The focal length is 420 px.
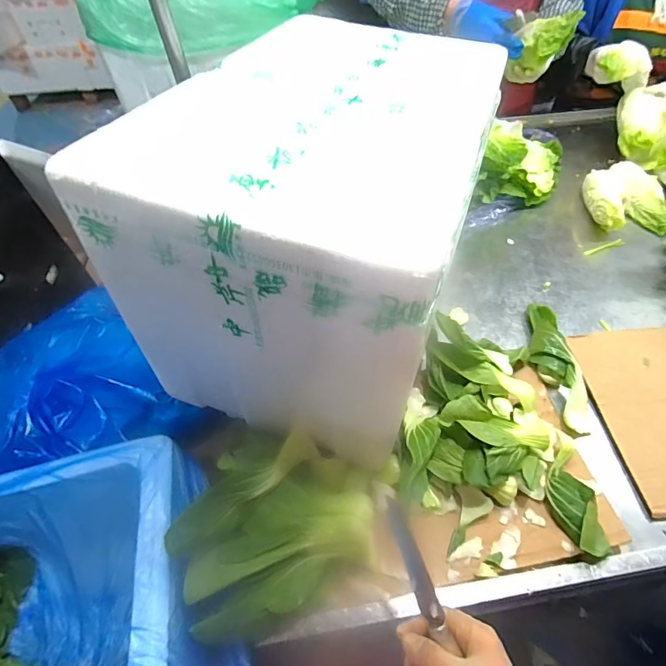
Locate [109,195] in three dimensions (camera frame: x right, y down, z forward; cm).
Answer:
(-17.7, -11.0, 33.7)

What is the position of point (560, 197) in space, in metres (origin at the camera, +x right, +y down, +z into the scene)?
(0.497, -0.297, 0.865)

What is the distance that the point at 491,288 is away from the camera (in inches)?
29.48

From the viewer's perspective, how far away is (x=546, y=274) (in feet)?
2.500

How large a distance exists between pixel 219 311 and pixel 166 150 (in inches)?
5.79

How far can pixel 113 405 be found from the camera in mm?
774

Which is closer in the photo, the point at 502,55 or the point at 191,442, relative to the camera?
the point at 502,55

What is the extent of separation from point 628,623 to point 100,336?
1.275 meters

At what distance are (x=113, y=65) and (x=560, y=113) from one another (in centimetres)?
115.2

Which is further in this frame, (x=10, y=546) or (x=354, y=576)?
(x=10, y=546)

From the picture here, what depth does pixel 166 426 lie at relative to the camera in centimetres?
81.8

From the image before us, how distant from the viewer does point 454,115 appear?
43.7cm

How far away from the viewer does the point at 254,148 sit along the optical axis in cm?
37.3

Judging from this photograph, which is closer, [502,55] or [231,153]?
[231,153]

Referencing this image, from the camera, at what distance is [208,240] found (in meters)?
0.334

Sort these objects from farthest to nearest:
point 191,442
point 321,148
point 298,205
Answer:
point 191,442 > point 321,148 > point 298,205

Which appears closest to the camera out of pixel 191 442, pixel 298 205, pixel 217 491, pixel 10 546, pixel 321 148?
pixel 298 205

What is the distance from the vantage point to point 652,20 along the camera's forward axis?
93.4 cm

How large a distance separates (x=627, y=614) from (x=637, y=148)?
1053 mm

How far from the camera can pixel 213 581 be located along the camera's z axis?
1.462 ft

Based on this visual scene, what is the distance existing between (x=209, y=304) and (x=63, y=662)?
19.00 inches

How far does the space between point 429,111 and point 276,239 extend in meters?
0.263

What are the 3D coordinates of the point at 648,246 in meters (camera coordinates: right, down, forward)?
(0.640, -0.177, 0.799)
